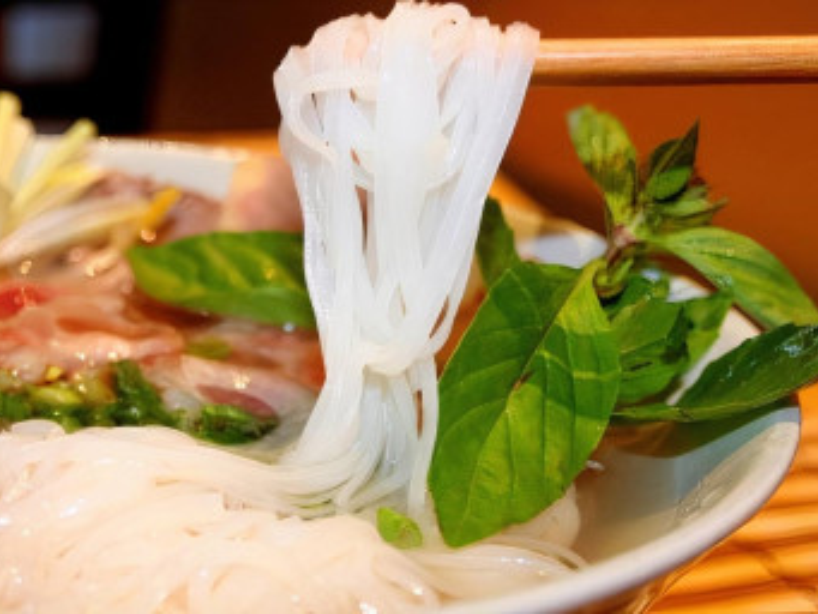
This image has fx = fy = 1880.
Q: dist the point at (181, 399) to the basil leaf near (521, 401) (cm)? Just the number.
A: 8.1
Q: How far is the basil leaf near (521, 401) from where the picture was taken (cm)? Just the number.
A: 35.2
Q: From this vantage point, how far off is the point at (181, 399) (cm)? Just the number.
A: 39.9
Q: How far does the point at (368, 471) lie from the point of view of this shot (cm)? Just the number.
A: 36.8
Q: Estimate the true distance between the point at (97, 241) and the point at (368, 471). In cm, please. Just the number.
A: 15.5
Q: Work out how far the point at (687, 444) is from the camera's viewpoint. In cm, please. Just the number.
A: 37.9
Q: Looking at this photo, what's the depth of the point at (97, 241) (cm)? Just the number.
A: 49.9
